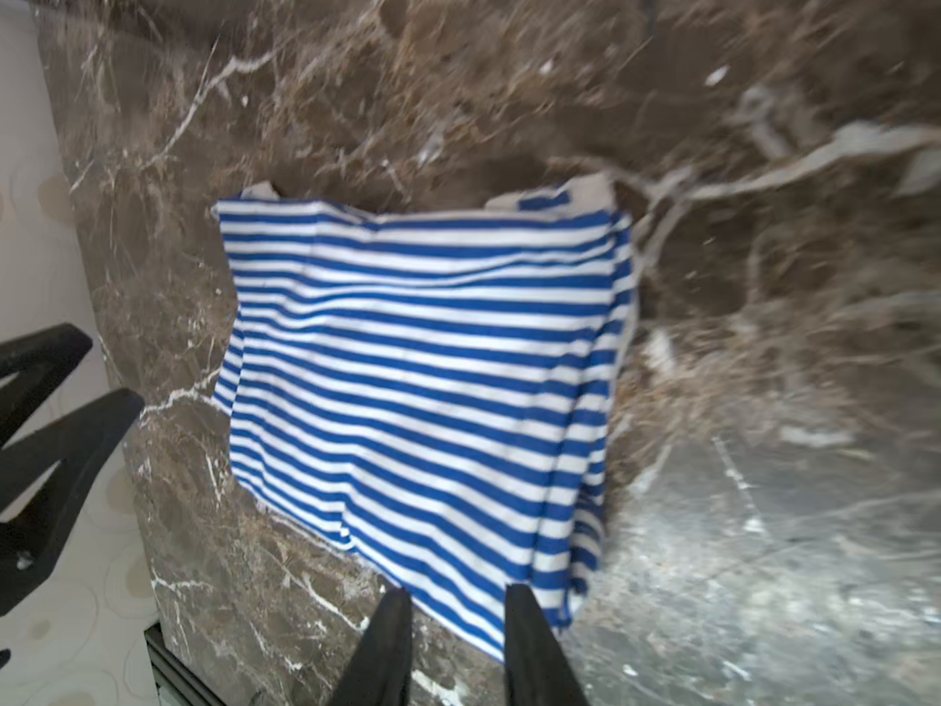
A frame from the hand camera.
Lateral shift needed to align the end effector with the cloth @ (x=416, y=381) in cm?
1.8 cm to the left
If we only count the gripper's forward direction, how far is the cloth from the fingertips?
(1) 16.8 cm
(2) 9.9 cm
2
